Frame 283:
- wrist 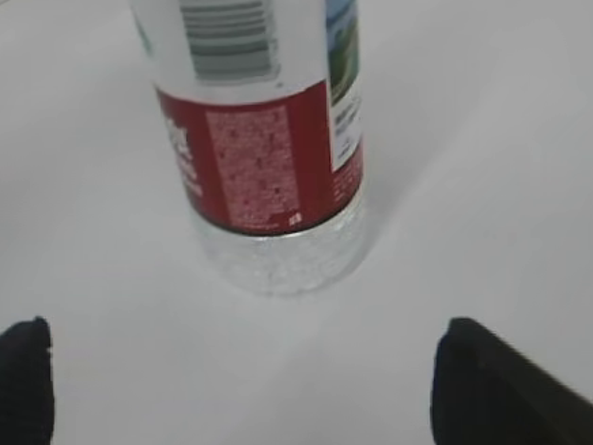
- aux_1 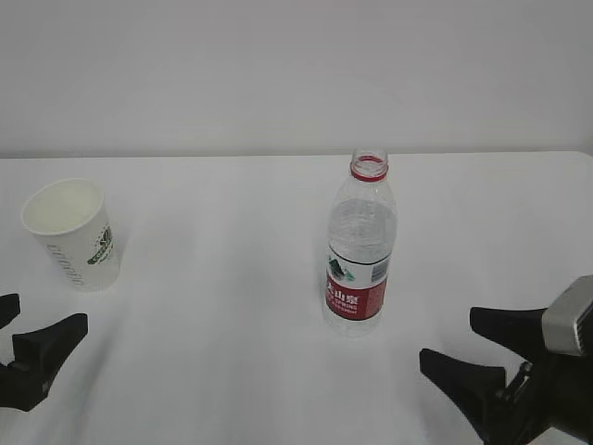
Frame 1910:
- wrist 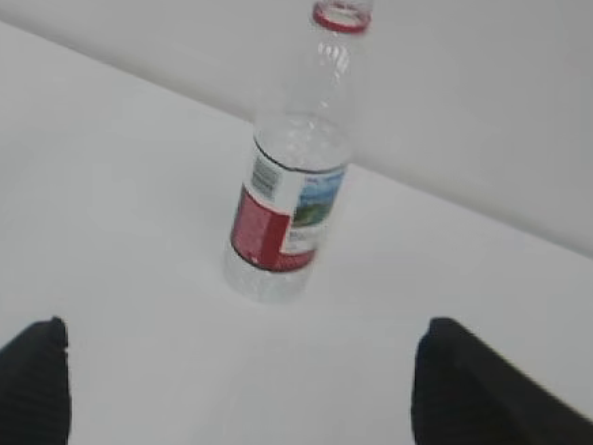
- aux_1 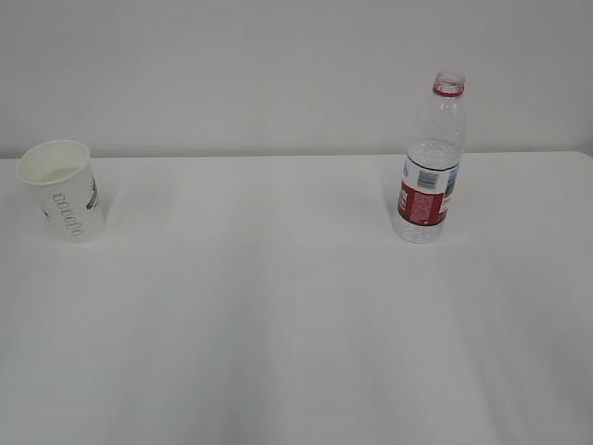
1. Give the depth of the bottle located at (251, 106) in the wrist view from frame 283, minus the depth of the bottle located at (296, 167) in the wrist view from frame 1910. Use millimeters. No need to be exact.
-221 millimetres.
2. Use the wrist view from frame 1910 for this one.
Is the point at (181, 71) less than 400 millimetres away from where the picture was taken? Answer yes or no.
No.
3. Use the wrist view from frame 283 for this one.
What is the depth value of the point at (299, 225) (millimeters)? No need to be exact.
207 millimetres.
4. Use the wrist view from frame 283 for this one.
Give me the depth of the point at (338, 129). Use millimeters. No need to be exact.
192 millimetres.
